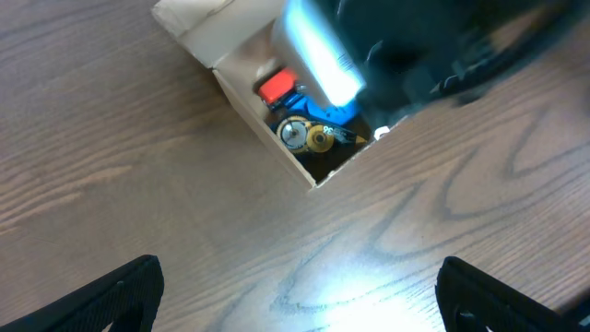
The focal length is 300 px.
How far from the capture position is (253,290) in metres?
0.328

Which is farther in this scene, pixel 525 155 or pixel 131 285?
pixel 525 155

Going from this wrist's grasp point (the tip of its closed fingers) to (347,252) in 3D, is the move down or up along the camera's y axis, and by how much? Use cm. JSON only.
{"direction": "down", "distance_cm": 6.2}

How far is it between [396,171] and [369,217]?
0.209ft

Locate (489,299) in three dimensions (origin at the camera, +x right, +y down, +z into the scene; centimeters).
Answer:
(4.5, 3.1, 6.9)

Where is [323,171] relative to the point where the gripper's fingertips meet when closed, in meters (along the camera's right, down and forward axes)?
(0.030, -0.028, 0.241)

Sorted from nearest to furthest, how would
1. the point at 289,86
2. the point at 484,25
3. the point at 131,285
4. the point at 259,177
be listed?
the point at 131,285 < the point at 484,25 < the point at 289,86 < the point at 259,177

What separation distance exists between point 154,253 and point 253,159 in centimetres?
15.2

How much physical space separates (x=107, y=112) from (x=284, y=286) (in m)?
0.288

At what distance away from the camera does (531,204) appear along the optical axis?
35.1cm

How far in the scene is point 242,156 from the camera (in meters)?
0.348

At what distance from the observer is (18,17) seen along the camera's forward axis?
36.5 centimetres

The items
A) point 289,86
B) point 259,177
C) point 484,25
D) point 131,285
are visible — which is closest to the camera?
point 131,285

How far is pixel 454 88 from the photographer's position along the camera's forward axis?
5.85 inches

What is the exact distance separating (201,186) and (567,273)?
16.99 inches

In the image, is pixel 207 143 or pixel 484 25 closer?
pixel 484 25

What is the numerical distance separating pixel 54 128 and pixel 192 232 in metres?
0.204

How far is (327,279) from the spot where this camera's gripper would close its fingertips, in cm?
25.6

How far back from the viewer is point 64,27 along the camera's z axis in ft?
1.197

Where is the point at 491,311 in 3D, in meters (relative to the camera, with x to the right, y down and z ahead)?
(0.045, 0.034, 0.069)

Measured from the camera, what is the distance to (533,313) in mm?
60

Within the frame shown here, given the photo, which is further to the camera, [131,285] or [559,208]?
[559,208]

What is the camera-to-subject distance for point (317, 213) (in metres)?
0.342

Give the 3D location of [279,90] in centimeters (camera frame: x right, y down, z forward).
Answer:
(-1.9, -8.1, 32.0)

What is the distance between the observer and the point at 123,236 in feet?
1.088

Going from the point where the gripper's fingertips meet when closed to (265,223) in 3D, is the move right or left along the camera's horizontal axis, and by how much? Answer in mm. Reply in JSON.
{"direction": "left", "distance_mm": 35}

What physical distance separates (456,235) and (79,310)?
1.201 ft
